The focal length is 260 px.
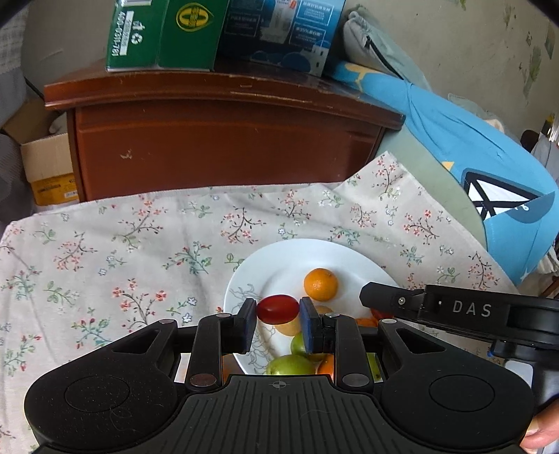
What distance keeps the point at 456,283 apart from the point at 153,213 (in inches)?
16.23

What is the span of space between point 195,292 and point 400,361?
0.672 feet

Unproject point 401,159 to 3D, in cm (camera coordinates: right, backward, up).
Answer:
(19.9, -38.4, 13.5)

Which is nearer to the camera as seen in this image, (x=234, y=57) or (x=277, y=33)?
(x=277, y=33)

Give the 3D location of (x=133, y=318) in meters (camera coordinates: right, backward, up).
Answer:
(-0.130, -0.197, -0.068)

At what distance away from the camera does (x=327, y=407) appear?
0.166ft

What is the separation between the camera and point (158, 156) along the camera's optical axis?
27.2 cm

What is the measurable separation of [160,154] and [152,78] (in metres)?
0.098

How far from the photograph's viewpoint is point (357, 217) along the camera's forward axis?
39.8cm

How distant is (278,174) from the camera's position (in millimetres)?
371

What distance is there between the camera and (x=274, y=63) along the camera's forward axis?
1.428ft

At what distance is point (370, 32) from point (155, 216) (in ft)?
1.537

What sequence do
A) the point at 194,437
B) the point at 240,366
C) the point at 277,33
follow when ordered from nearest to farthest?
the point at 194,437
the point at 240,366
the point at 277,33

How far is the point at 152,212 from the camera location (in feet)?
0.949

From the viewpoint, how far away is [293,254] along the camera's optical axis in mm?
291

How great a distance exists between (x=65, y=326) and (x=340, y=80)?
1.996 ft

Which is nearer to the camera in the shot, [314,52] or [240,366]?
[240,366]

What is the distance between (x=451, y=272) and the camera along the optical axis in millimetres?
312

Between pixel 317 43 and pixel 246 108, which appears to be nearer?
pixel 246 108

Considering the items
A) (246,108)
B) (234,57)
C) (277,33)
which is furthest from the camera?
(234,57)

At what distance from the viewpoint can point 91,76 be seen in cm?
16.6

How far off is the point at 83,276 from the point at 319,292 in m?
0.240

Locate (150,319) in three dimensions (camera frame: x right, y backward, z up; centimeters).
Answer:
(-11.4, -20.1, -6.8)
